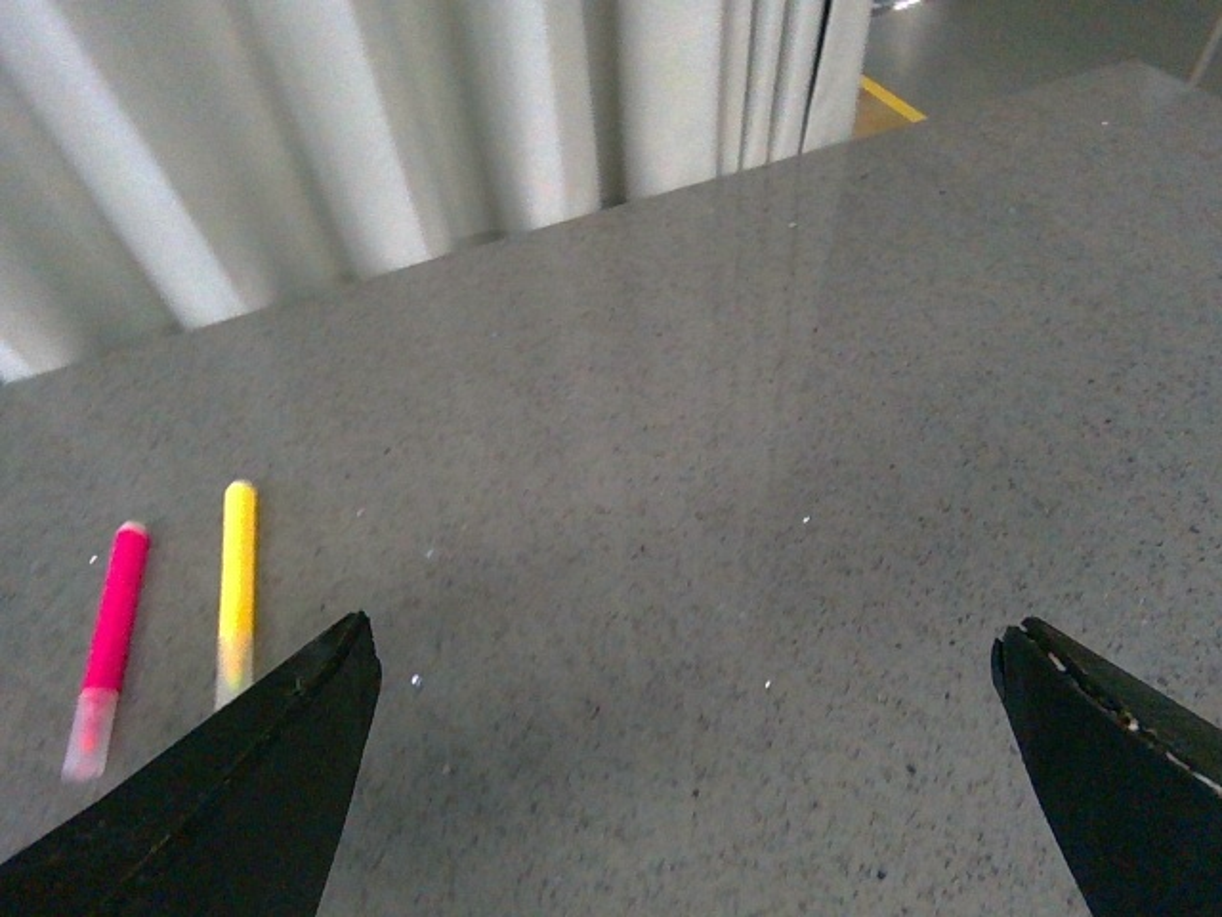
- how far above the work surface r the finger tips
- Around 22.7 cm.
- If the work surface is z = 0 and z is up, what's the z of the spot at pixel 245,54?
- Around 14.2 cm.
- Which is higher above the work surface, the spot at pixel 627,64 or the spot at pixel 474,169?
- The spot at pixel 627,64.
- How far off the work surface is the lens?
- Around 31.8 cm.
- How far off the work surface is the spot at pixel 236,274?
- Around 2.7 cm.
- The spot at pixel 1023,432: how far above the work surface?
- Around 0.0 cm.
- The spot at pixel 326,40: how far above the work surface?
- Around 15.7 cm.
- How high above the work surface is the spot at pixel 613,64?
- Around 8.8 cm.
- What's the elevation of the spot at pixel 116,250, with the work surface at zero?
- Around 4.1 cm.
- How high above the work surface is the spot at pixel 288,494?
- Around 0.0 cm.
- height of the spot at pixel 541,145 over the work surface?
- Around 5.7 cm.
